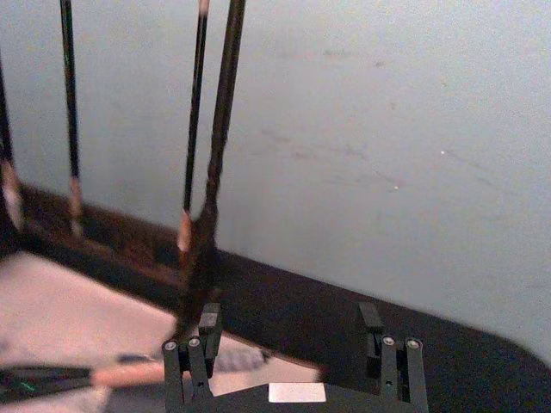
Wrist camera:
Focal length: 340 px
Input: Can you tell how far the brush at (128,374) is from the camera, in inches?
Output: The camera is 9.3 inches from the brush at (128,374).
Input: how about pixel (146,249), is it farther than 26 inches from the camera
(yes/no)
Output: No
Input: How much distance separates the camera from pixel (241,282), in inches?
Output: Roughly 17.4 inches.
Input: Give the depth of pixel (87,100) relative to the camera. In inches, please.
Output: The depth is 19.6 inches.
